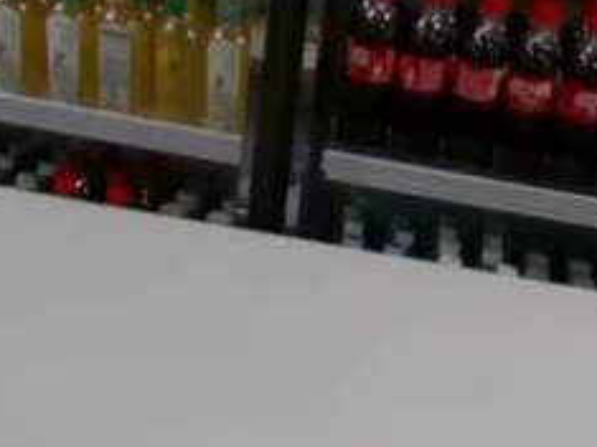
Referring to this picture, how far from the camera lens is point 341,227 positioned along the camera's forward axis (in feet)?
4.38

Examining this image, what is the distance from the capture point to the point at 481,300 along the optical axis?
1.981 ft

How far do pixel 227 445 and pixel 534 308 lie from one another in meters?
0.28

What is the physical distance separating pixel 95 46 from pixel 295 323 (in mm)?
754

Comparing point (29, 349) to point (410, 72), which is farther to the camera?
point (410, 72)

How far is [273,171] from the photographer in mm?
1080

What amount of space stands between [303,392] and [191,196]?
0.91 metres

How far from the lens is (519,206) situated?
112.1 cm

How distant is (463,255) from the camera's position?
1.27 metres

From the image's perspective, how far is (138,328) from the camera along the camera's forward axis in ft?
1.68

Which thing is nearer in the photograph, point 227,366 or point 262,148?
point 227,366

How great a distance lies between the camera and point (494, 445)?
438 mm

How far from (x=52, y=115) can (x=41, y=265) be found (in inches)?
25.57

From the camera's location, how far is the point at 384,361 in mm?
508

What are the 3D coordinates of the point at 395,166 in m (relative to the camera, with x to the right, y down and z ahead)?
(0.130, -0.074, 1.124)

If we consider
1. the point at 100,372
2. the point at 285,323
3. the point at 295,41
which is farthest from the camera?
the point at 295,41

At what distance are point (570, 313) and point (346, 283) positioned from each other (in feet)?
0.55

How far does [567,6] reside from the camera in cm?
113.5

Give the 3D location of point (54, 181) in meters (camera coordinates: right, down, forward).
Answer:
(-0.352, -0.057, 1.302)

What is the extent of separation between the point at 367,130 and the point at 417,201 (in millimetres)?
247

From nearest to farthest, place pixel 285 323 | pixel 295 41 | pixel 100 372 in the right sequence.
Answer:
1. pixel 100 372
2. pixel 285 323
3. pixel 295 41

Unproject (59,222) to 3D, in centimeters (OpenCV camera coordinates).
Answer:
(-17.1, 0.1, 63.9)

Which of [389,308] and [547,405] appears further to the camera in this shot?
[389,308]
